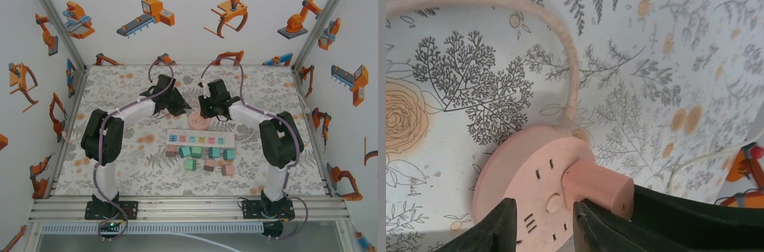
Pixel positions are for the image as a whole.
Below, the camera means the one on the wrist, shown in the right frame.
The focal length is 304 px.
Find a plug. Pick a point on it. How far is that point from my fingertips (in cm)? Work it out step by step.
Where the fingertips would meet: at (543, 206), depth ≈ 14.9 cm
Plug: at (600, 184), depth ≈ 19.7 cm
Forward = object depth - fingertip depth = 19.7 - 14.9 = 4.8 cm
Right of the fingertips ≈ 3.7 cm
Down from the fingertips ≈ -0.8 cm
Distance = √(forward² + right² + down²) = √(4.8² + 3.7² + (-0.8)²) = 6.1 cm
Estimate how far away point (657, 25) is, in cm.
26.5
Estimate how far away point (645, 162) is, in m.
0.352
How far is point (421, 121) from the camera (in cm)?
16.9
